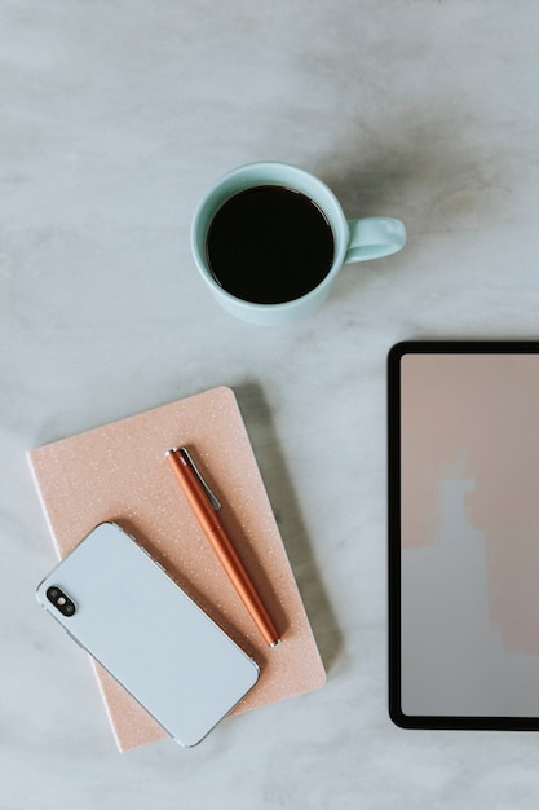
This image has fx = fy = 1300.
distance camera the pink glitter notebook at <176, 535>
No need to be exact.
Approximately 83 cm.
distance camera the copper pen at <220, 538>
No need to be exact.
Approximately 82 cm.
The pink glitter notebook at <176, 535> is how far from the pen clip at <198, 475>? No need to be exact.
Approximately 4 cm.
